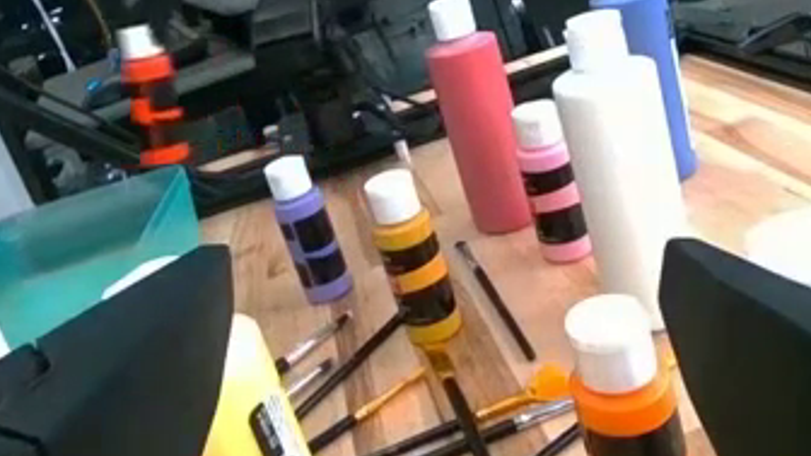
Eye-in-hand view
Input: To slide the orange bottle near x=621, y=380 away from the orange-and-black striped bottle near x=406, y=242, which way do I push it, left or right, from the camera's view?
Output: right
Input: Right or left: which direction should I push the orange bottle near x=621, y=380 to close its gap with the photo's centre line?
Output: left
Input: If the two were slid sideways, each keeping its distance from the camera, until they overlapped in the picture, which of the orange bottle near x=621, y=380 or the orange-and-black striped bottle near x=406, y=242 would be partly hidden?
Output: the orange-and-black striped bottle
